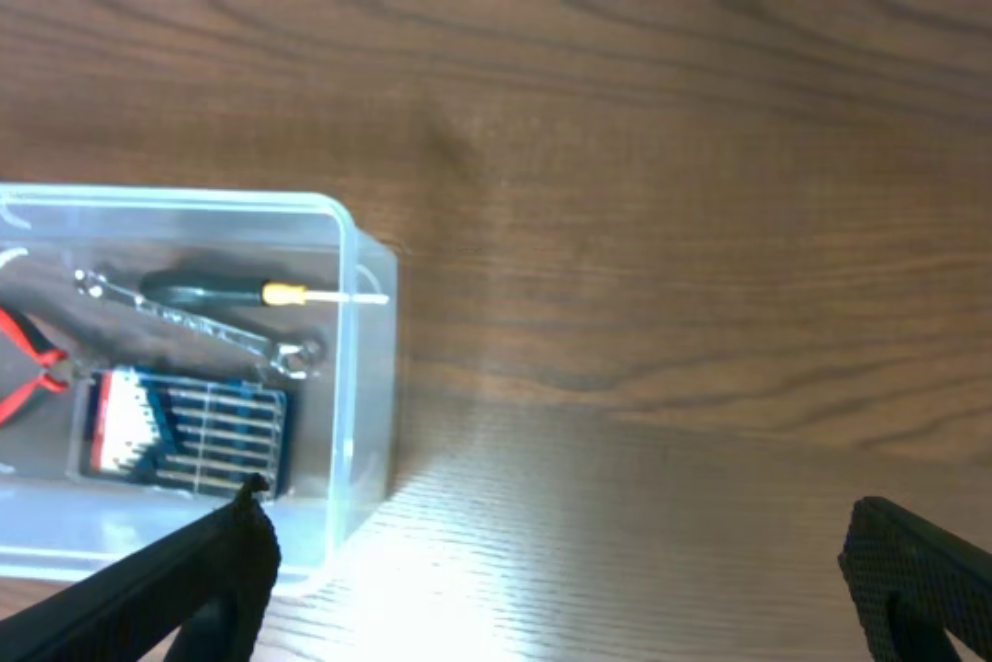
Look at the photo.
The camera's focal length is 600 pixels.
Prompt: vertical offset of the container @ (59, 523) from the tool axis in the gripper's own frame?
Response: Down by 190 mm

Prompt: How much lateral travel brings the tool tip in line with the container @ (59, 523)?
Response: Left by 308 mm

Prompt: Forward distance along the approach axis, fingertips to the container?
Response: Roughly 208 mm

